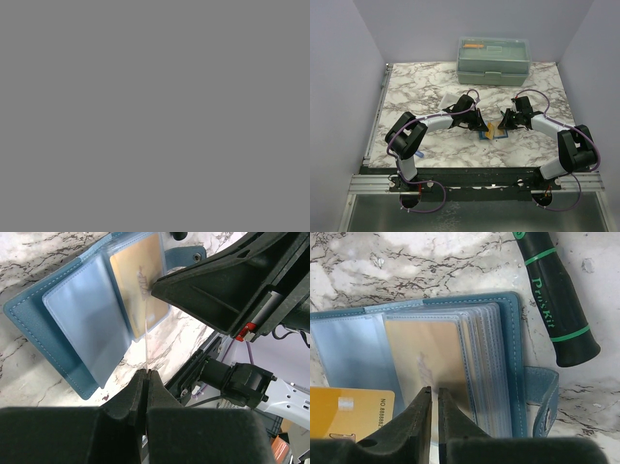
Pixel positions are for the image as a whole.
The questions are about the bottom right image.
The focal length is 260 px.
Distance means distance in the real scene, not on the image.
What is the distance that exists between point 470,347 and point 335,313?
0.343 ft

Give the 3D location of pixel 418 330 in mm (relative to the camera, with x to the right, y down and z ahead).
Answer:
(-26, -9, 142)

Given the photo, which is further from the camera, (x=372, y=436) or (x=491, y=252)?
(x=491, y=252)

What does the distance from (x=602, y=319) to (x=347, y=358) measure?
0.512ft

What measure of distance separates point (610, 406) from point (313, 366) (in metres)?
0.258

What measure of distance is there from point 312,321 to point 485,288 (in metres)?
0.125

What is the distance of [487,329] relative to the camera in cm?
12.9

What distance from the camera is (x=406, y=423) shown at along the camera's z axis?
0.090 metres

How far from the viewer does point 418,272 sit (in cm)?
15.3

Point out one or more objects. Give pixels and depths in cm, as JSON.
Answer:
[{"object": "open card holder", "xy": [345, 350], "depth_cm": 17.5}, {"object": "yellow credit card", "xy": [345, 410], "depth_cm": 14.6}]

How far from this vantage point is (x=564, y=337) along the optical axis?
0.366ft

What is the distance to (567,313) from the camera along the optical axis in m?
0.109

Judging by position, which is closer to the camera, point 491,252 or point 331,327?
point 491,252

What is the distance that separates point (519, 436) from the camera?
0.518 ft

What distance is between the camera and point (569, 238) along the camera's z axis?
11.3cm

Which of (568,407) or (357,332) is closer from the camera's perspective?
(568,407)

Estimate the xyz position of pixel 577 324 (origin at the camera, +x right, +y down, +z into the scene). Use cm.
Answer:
(4.6, -1.0, 10.9)

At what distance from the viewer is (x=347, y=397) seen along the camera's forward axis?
14.6 centimetres
